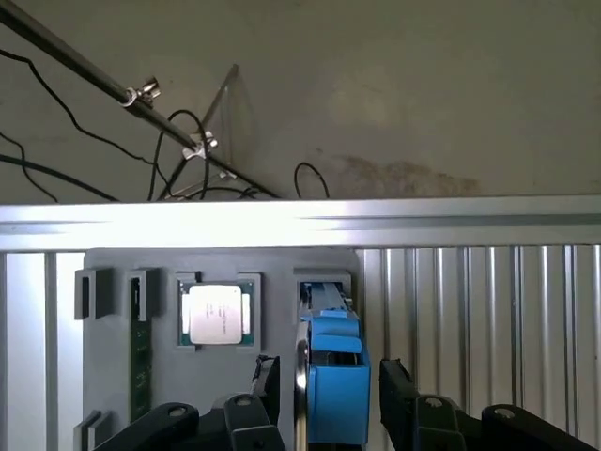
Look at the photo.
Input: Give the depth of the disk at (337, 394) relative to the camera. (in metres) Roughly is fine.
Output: Maybe 0.12 metres.
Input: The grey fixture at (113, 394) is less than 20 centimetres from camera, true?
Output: nope
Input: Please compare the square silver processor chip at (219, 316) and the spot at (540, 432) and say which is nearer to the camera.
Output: The spot at (540, 432) is nearer the lens.
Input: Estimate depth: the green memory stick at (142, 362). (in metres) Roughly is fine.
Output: Close to 0.27 metres.
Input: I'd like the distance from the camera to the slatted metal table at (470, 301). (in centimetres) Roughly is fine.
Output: The camera is 28 centimetres from the slatted metal table at (470, 301).
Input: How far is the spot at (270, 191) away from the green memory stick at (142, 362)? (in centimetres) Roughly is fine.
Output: 89 centimetres or so.
